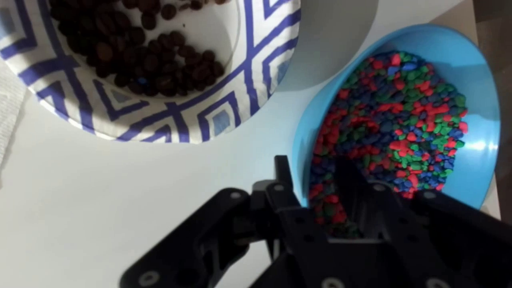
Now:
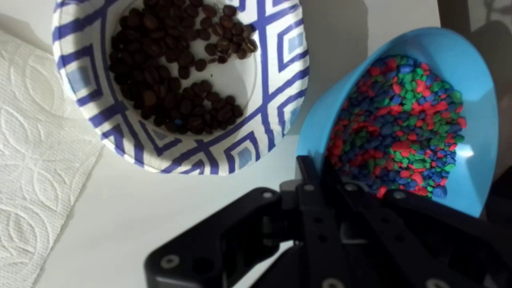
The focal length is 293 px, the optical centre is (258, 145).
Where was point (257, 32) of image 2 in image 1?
out of view
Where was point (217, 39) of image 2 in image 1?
out of view
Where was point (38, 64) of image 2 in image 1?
out of view
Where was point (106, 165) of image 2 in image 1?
[32, 125]
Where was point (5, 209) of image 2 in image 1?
out of view
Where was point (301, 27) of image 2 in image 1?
out of view
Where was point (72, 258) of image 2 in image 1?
[10, 231]
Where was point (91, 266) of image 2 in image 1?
[36, 239]
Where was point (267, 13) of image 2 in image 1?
out of view
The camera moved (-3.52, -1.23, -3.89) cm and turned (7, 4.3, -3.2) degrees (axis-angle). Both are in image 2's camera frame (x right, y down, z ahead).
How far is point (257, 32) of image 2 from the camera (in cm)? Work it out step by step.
Match in image 1: out of view, so can't triangulate
Depth by eye ≈ 21.5 cm
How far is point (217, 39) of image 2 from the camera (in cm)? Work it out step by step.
Match in image 1: out of view, so can't triangulate
Depth by eye ≈ 20.9 cm
